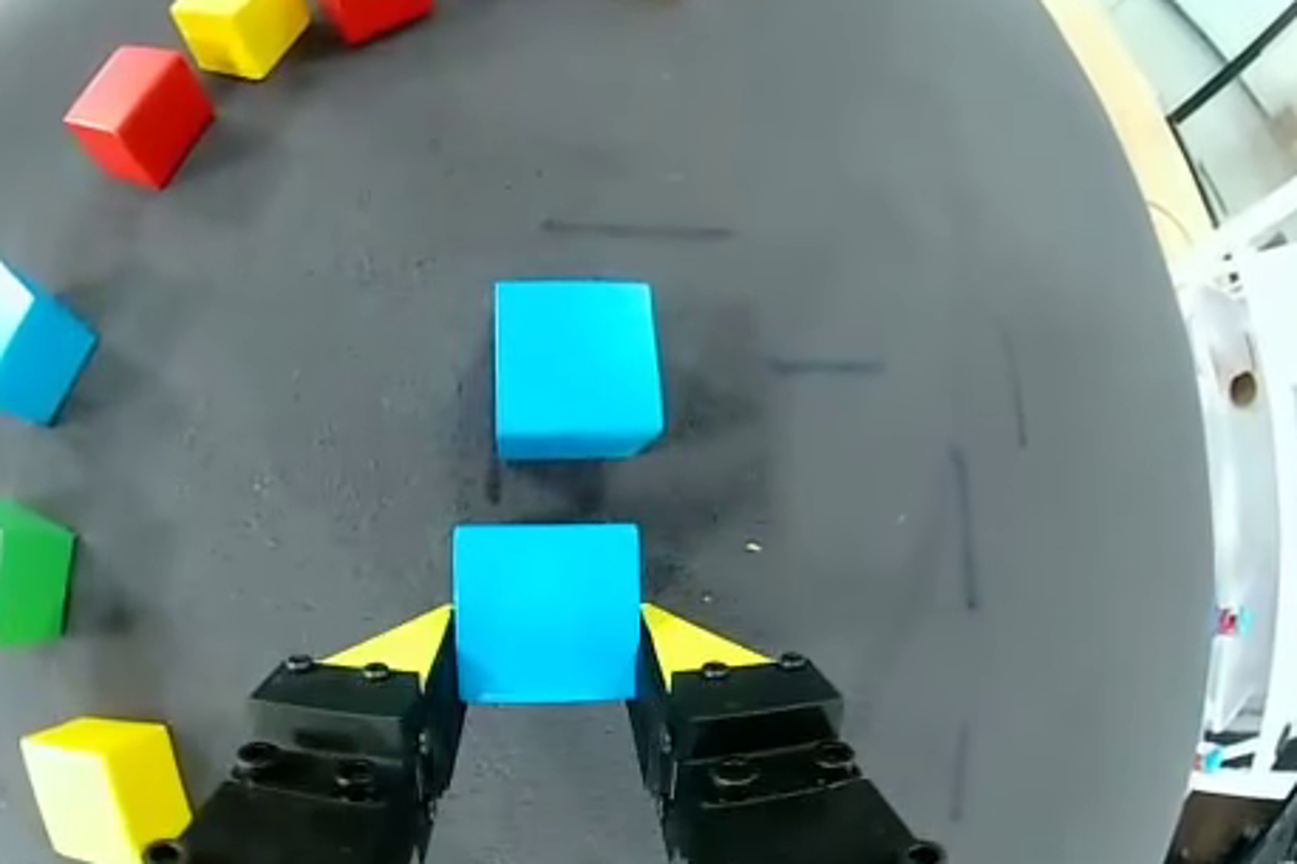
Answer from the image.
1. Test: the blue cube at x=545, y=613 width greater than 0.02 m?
yes
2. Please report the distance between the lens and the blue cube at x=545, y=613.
about 0.092 m
